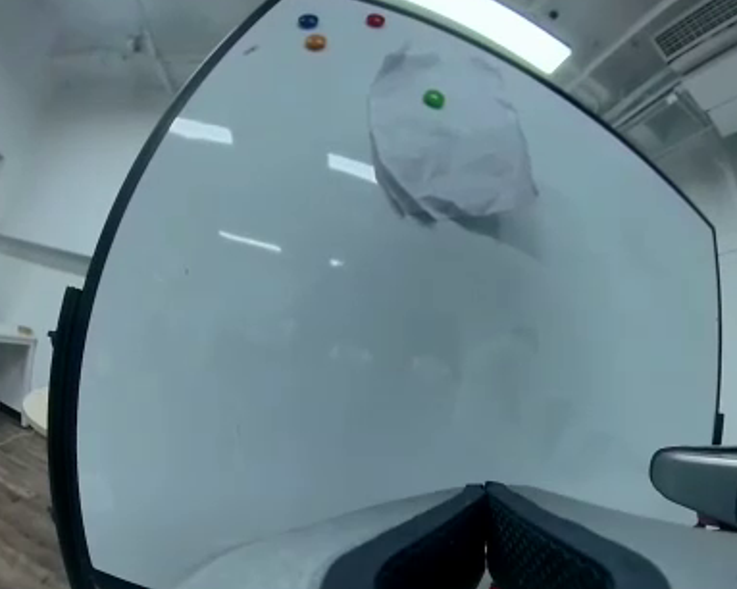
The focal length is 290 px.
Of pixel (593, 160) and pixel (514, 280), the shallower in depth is pixel (514, 280).
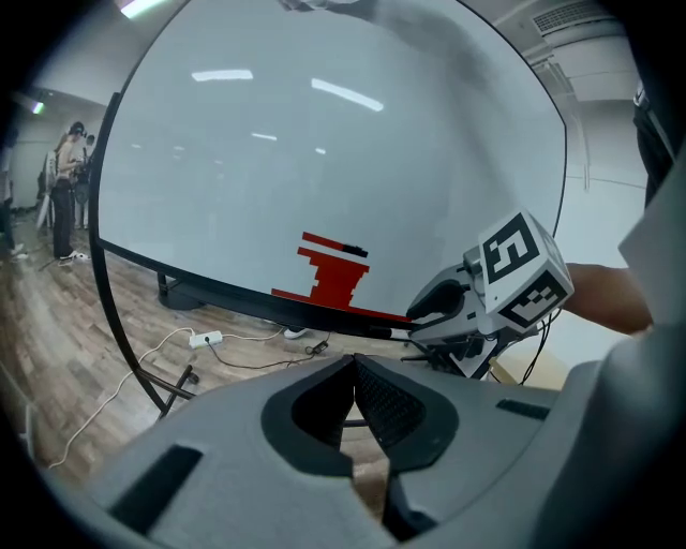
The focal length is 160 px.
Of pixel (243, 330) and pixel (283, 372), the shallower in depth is pixel (283, 372).
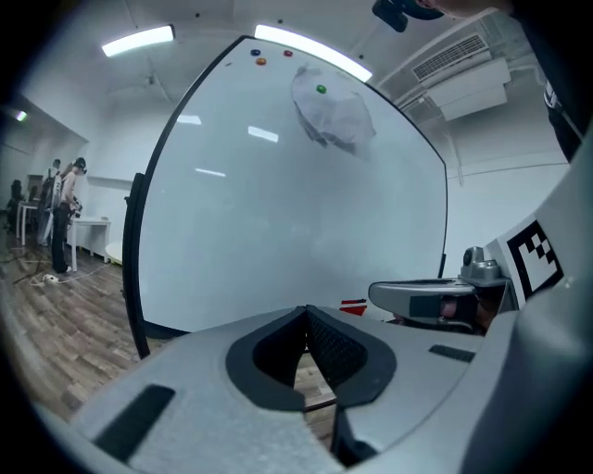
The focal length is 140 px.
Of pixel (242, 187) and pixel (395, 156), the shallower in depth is pixel (242, 187).
